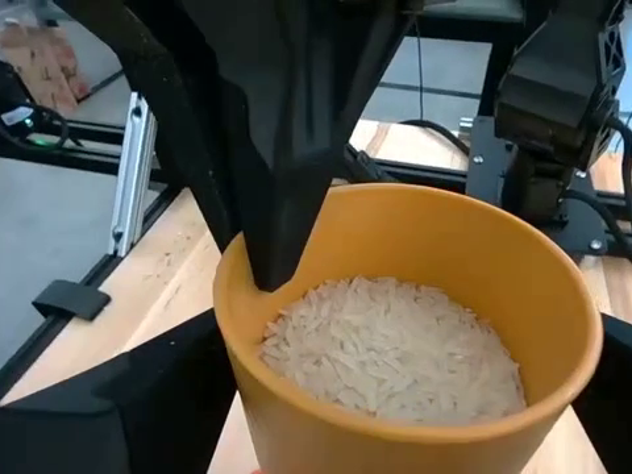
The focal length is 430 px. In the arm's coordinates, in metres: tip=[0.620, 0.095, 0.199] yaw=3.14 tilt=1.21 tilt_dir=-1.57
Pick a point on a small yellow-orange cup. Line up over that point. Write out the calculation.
Small yellow-orange cup: at (402, 344)
Going straight down, the gripper lands at: (402, 327)
Error right in the picture ≈ -0.001 m
Error up in the picture ≈ -0.005 m
Picture right, in the arm's axes = (cos(yaw), sin(yaw)) = (cos(3.14), sin(3.14)) = (-1.000, 0.002)
Picture up, in the arm's axes = (-sin(yaw), cos(yaw)) = (-0.002, -1.000)
Move = error right × picture right + error up × picture up = -0.001 × (-1.000, 0.002) + (-0.005) × (-0.002, -1.000) = (0.001, 0.005) m
Goal = tip + move = (0.620, 0.095) + (0.001, 0.005) = (0.621, 0.100) m
Distance to move = √(0.001² + 0.005²) = 0.005 m
Lined up before moving (within 0.02 m)? 0.005 < 0.02, so yes
